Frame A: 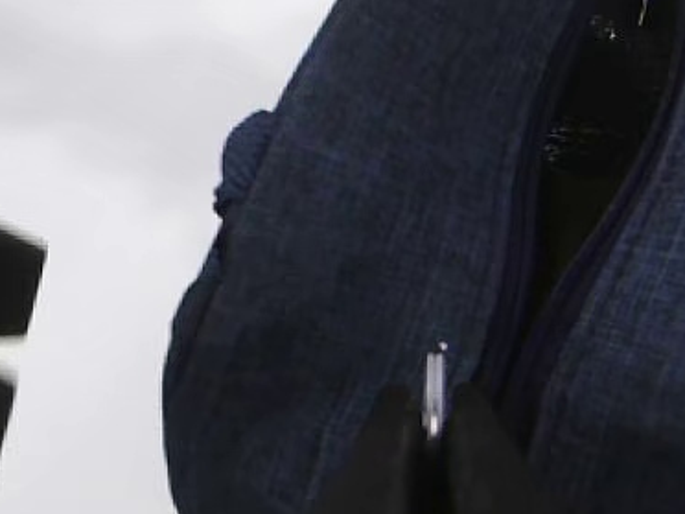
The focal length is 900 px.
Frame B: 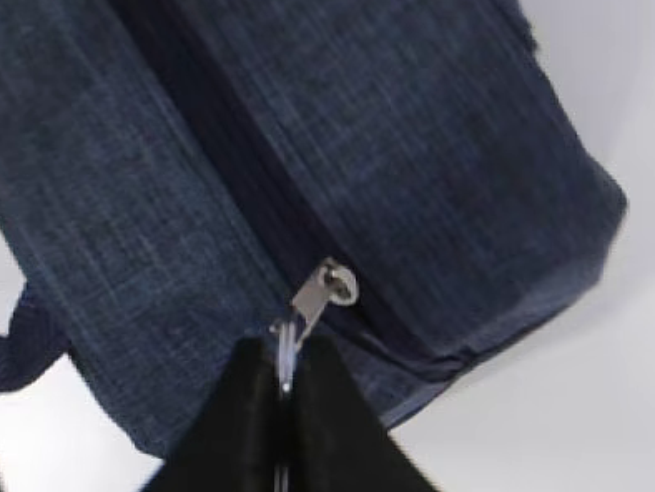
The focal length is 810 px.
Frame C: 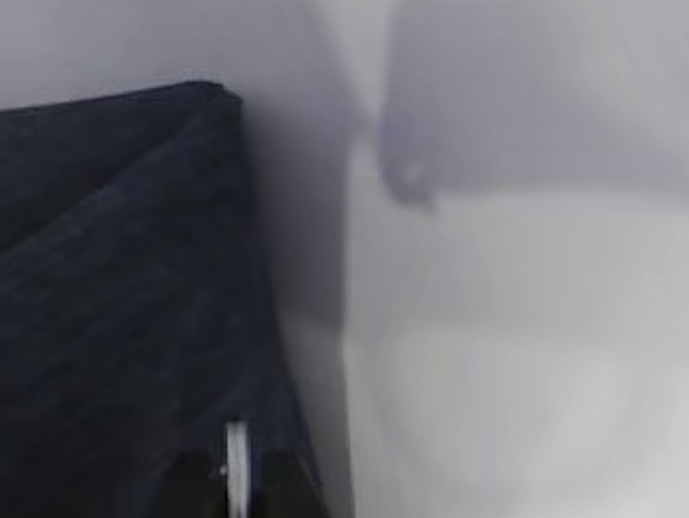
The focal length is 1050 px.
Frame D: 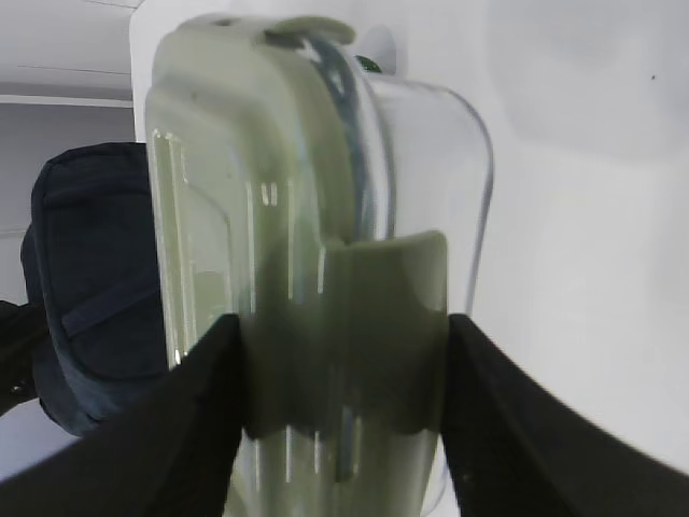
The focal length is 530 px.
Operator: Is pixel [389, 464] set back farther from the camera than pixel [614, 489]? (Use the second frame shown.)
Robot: nope
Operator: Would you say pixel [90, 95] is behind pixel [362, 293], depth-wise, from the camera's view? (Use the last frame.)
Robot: yep
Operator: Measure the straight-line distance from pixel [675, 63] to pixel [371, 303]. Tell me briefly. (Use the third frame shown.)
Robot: approx 67 millimeters
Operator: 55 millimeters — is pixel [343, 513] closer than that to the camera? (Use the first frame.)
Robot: nope
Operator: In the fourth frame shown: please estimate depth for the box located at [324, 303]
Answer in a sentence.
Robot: I'd say 90 millimeters.
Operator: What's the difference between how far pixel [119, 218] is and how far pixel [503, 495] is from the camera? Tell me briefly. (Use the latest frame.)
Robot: 321 millimeters.
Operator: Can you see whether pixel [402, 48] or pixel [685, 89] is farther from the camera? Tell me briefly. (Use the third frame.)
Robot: Farther: pixel [402, 48]
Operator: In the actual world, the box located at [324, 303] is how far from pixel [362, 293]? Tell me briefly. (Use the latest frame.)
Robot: Best guess: 7 millimeters.
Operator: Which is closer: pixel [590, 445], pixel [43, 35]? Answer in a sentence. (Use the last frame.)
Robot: The nearer one is pixel [590, 445].
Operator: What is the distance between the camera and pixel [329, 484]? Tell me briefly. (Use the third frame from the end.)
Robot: Roughly 81 millimeters.
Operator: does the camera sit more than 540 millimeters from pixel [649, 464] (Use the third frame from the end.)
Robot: nope
